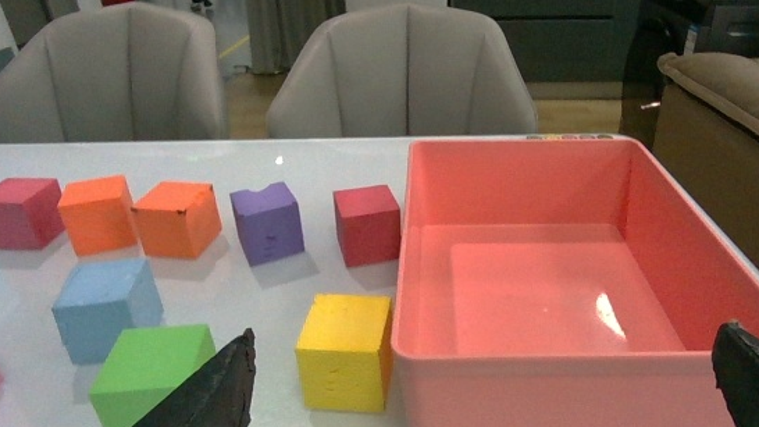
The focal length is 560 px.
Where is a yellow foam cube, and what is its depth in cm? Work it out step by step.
Location: (342, 349)
Edges: (343, 295), (343, 409)
Apparent size = 409 − 295 = 114 px
Actual size ≈ 8.3 cm
Depth = focal length × actual size / apparent size = 560 × 8.3 / 114 = 40.8 cm
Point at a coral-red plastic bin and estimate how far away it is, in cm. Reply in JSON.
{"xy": [569, 287], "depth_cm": 53.6}
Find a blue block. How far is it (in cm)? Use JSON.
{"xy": [111, 295], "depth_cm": 43.4}
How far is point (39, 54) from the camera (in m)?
1.038
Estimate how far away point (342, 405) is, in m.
0.406
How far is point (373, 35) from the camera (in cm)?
104.8
